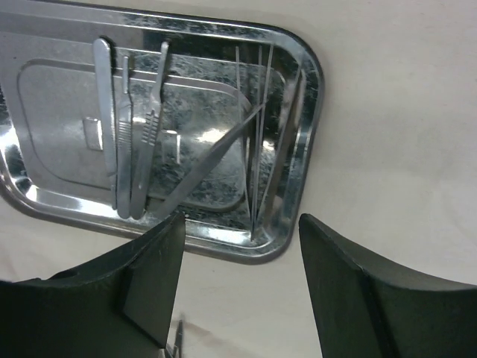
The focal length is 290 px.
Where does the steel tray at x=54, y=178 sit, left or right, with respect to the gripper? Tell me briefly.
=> Left, that's it.
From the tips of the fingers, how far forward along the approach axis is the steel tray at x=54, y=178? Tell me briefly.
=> Looks like 0.074 metres.
